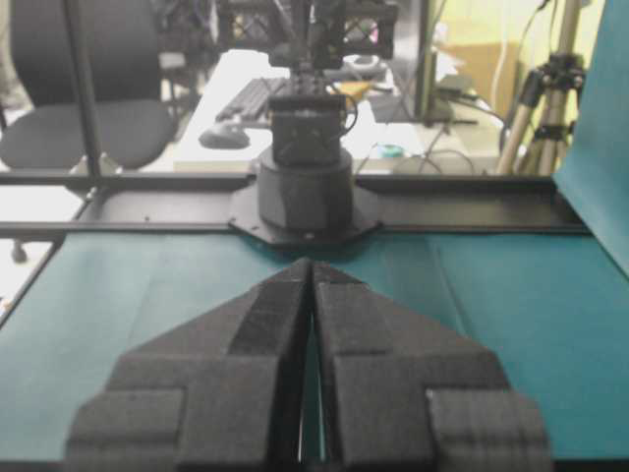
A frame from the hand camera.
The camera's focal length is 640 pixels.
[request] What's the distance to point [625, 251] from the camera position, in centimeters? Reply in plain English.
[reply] Seen from the camera, point [625, 251] lies at a depth of 68.1 cm.
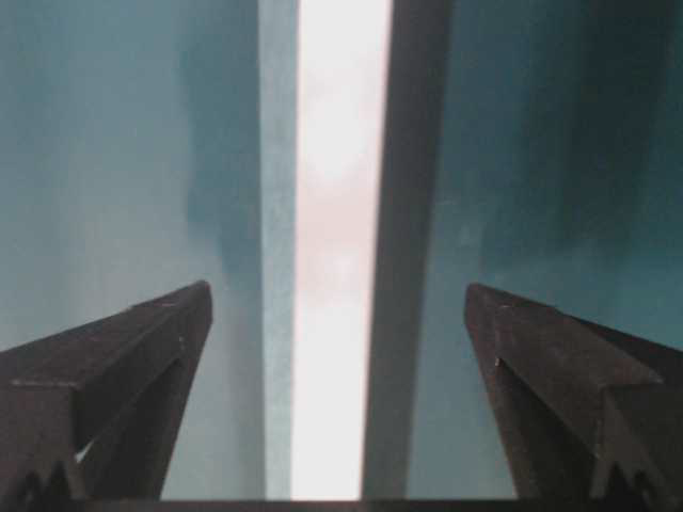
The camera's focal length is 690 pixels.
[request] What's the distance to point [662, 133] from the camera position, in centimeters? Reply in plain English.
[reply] Seen from the camera, point [662, 133] lies at a depth of 16.0 cm.
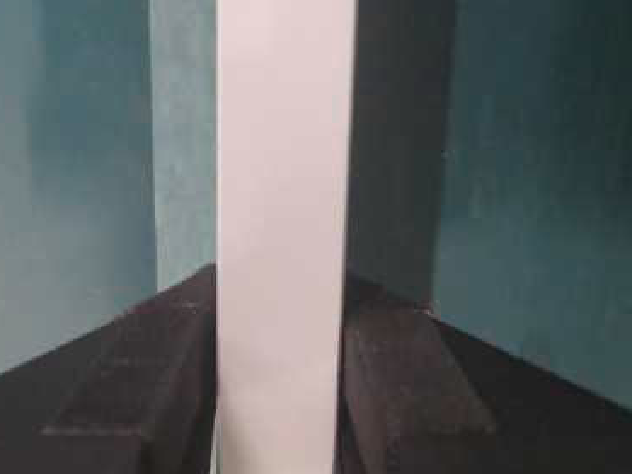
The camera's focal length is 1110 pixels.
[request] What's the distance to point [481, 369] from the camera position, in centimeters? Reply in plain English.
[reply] Seen from the camera, point [481, 369] lies at a depth of 10.8 cm.
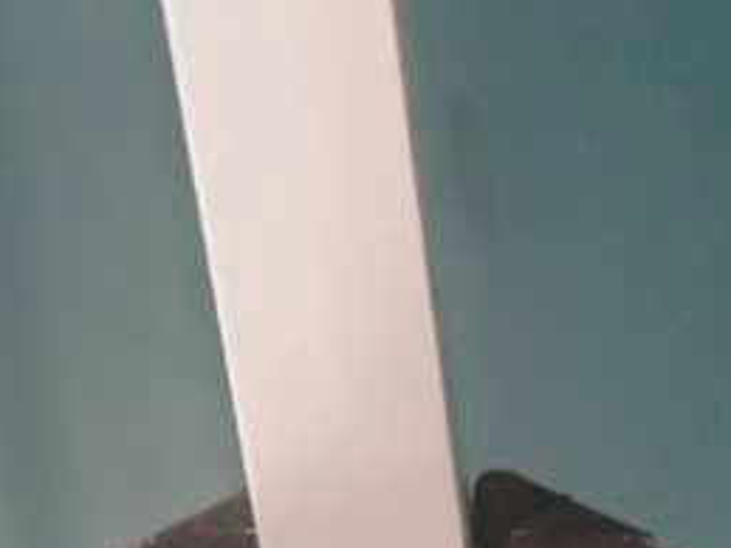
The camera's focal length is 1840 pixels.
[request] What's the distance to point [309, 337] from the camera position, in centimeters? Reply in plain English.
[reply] Seen from the camera, point [309, 337] lies at a depth of 12.4 cm.
